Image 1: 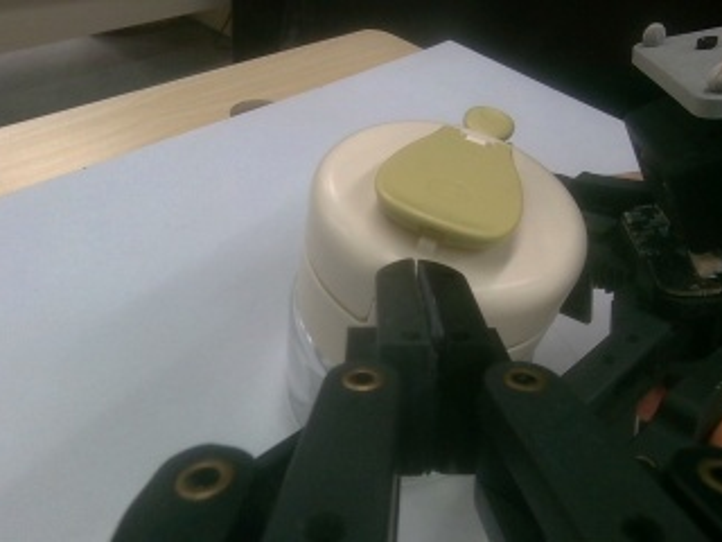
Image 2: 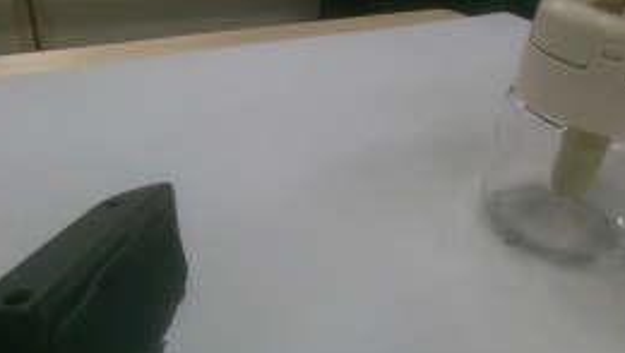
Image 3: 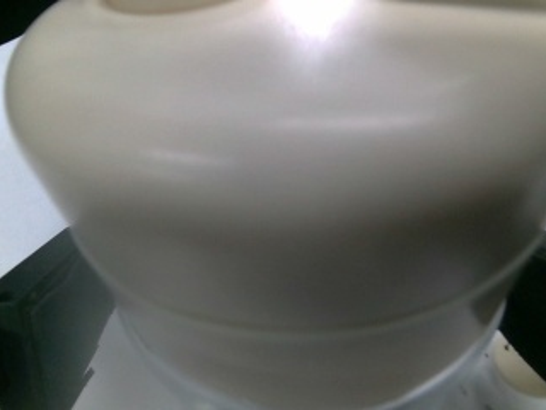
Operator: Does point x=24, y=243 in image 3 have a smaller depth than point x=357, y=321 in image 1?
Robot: no
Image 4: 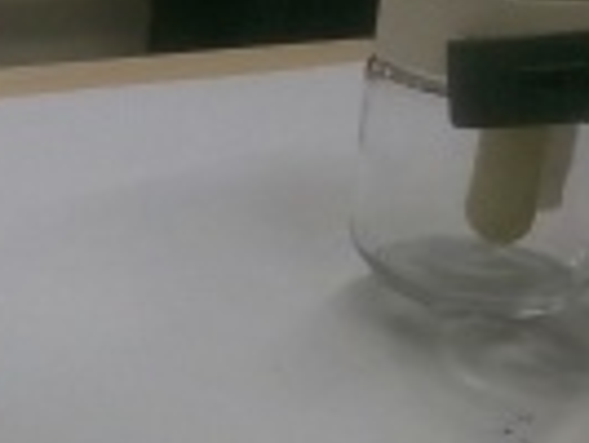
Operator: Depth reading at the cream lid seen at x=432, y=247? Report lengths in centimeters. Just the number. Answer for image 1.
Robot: 9.7
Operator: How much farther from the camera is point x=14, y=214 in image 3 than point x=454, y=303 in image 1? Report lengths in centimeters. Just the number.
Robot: 10.6
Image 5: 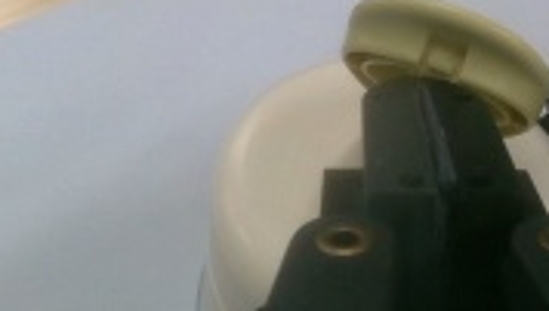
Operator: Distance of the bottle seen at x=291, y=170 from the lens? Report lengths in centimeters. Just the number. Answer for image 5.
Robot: 13.4
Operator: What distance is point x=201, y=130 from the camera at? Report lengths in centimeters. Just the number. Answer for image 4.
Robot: 46.9
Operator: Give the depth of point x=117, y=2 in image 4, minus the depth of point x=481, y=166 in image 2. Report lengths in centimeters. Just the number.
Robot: 160.7
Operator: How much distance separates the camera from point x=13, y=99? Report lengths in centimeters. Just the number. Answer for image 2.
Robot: 34.5
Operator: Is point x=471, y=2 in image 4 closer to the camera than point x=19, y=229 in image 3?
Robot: no
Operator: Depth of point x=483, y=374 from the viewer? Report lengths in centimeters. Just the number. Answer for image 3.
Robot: 11.3
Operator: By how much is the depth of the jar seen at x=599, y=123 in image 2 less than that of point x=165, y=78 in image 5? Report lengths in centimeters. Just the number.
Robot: 10.1
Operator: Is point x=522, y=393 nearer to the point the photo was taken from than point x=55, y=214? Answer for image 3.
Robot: yes
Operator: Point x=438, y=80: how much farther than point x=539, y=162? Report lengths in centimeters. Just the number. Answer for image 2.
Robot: 20.7
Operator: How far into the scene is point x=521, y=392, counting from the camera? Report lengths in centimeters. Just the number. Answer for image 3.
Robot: 10.2
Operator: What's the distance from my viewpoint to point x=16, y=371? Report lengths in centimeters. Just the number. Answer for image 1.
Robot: 20.3
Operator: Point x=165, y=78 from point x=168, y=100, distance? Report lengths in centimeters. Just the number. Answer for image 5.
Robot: 1.5
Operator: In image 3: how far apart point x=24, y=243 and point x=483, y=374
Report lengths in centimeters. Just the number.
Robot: 19.8
